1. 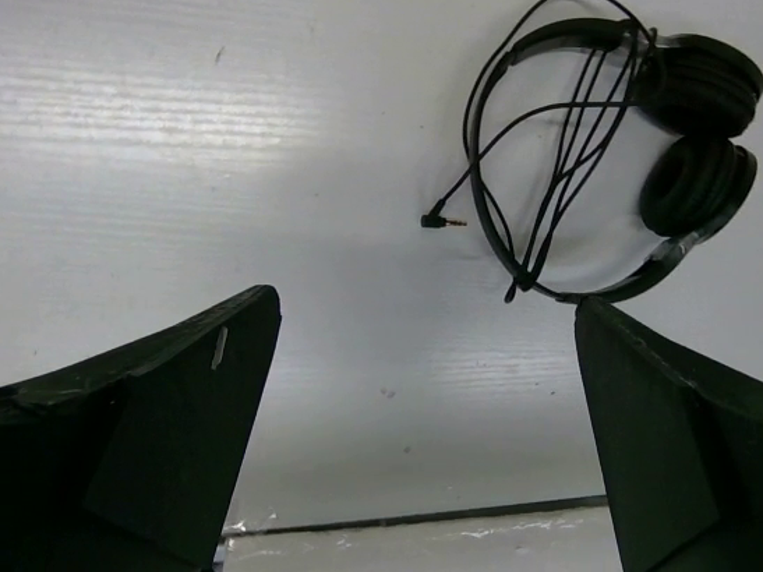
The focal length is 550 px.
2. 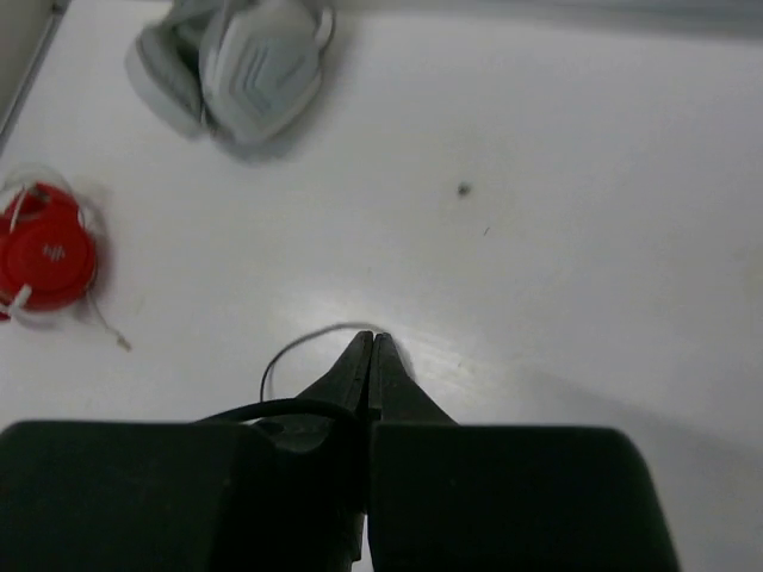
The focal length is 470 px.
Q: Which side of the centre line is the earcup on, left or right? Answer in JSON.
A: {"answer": "left"}
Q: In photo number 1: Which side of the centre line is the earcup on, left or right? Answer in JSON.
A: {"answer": "right"}
